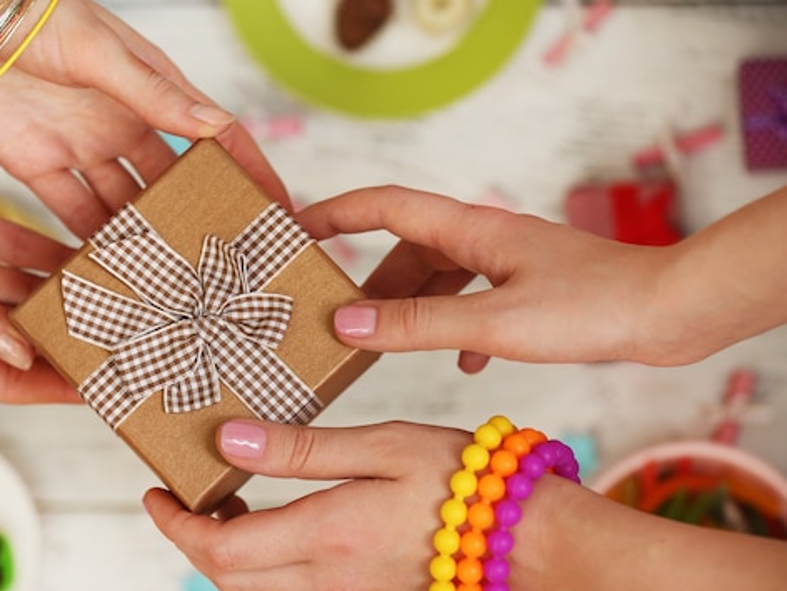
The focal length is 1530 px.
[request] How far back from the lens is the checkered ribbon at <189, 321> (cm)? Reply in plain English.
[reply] In camera coordinates, the checkered ribbon at <189, 321> has a depth of 51.9 centimeters.
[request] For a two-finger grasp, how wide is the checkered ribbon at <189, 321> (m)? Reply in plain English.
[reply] The width across the checkered ribbon at <189, 321> works out to 0.075 meters.
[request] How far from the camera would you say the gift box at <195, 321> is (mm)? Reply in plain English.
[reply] In camera coordinates, the gift box at <195, 321> has a depth of 518 millimeters.
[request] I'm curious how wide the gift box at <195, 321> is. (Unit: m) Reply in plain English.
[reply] Edge to edge, the gift box at <195, 321> spans 0.103 meters.
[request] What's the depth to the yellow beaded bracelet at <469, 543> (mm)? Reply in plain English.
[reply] In camera coordinates, the yellow beaded bracelet at <469, 543> has a depth of 485 millimeters.
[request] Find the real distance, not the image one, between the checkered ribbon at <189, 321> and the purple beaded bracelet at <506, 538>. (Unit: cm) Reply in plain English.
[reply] The actual distance between the checkered ribbon at <189, 321> and the purple beaded bracelet at <506, 538> is close to 12.8 centimeters.
